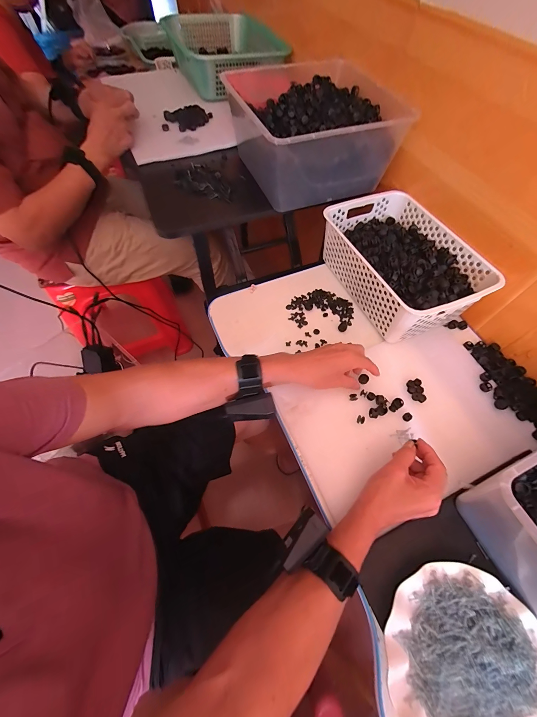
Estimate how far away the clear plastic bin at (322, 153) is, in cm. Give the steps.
Opposite edges: (232, 118), (417, 118)
True span ≈ 40.2 cm
Span in pixels = 417 - 232 = 185 px
Focal length ≈ 280 px
Depth = focal length · true span / span in pixels = 280 · 40.2 / 185 = 60.8 cm
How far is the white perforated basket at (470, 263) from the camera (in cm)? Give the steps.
Opposite edges: (347, 200), (445, 324)
True span ≈ 32.0 cm
Span in pixels = √((445 - 347)² + (324 - 200)²) = 158 px
Depth = focal length · true span / span in pixels = 280 · 32.0 / 158 = 56.7 cm
